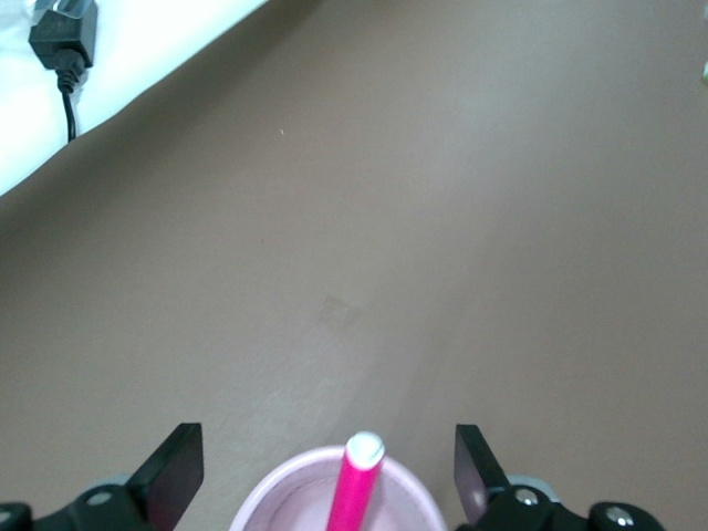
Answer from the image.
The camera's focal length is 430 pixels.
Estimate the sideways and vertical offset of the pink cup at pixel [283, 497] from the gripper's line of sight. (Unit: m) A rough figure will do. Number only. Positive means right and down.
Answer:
[-0.02, 0.05]
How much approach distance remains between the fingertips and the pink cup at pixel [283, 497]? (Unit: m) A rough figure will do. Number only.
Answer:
0.03
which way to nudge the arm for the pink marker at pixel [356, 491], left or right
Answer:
right
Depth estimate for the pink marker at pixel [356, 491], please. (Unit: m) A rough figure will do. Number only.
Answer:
0.17
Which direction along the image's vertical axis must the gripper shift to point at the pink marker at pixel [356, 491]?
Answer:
down
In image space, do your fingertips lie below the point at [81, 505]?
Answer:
no
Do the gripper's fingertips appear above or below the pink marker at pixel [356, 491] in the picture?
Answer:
above
